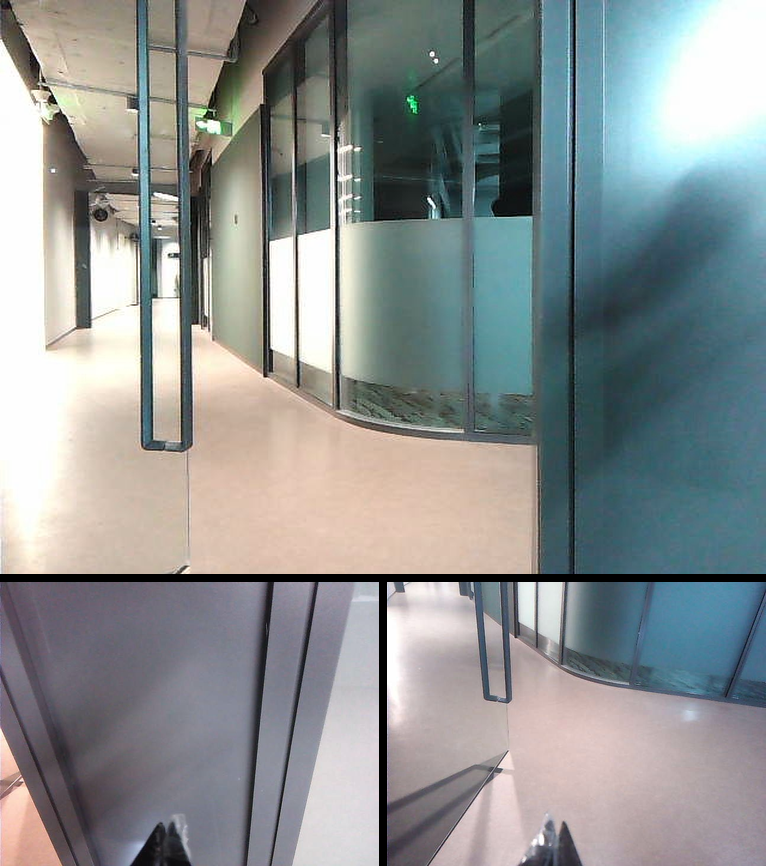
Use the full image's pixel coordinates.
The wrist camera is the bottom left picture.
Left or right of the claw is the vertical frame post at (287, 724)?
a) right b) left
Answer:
a
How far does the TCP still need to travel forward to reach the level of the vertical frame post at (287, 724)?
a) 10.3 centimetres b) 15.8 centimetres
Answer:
b
